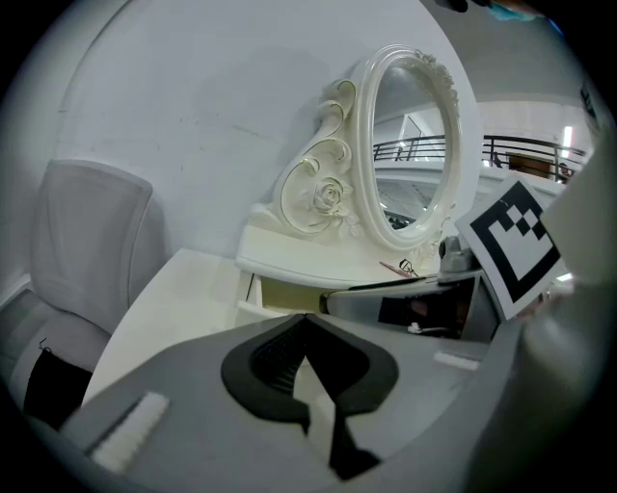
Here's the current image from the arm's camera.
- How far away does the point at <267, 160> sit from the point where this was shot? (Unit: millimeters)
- approximately 244 millimeters
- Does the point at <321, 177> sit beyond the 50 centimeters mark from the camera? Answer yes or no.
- no
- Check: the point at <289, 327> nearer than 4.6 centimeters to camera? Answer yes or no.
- no
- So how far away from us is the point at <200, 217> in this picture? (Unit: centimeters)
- approximately 24 centimeters
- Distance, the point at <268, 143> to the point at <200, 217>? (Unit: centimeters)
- approximately 19 centimeters
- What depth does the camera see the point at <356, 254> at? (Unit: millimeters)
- approximately 347 millimeters
